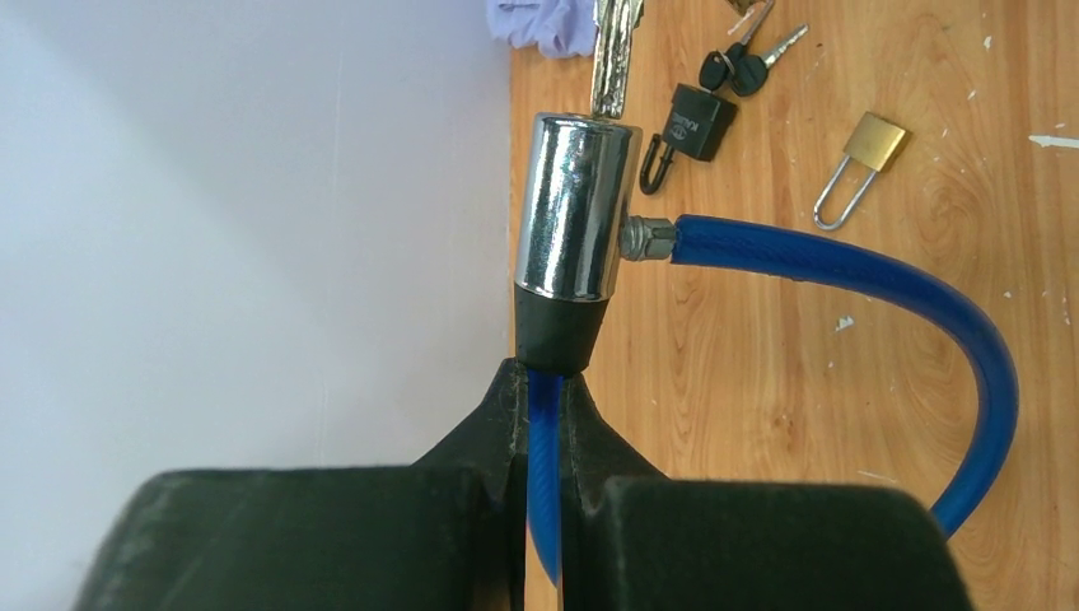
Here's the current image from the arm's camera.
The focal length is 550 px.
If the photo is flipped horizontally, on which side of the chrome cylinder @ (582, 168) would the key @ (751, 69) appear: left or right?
left

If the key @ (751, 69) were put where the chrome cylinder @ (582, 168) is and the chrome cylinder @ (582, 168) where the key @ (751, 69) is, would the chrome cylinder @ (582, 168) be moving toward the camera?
no

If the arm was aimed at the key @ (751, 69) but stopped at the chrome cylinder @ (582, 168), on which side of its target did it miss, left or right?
left

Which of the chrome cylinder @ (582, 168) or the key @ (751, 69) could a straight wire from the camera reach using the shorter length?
the chrome cylinder

